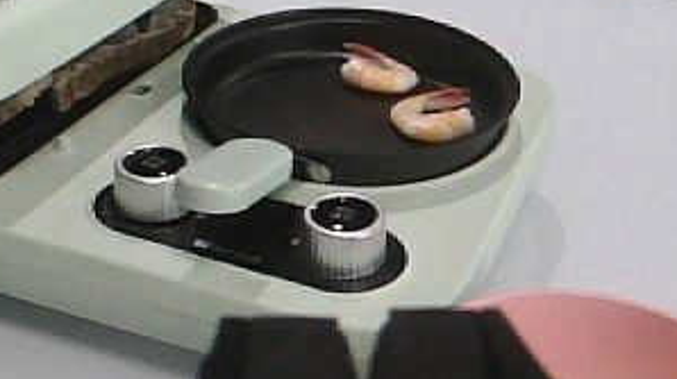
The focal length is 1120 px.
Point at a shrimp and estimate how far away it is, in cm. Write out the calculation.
Location: (430, 116)
Edges: (393, 126), (468, 109)
Size in the image = sqrt((468 - 393)**2 + (126 - 109)**2) = 77 px
True size ~ 3.7 cm
Depth = focal length * true size / size in the image = 1120 * 3.7 / 77 = 53.8 cm
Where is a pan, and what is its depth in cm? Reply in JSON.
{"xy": [260, 78], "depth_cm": 58.3}
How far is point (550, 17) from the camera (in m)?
0.832
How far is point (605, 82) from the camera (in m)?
0.734
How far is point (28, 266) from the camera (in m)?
0.446
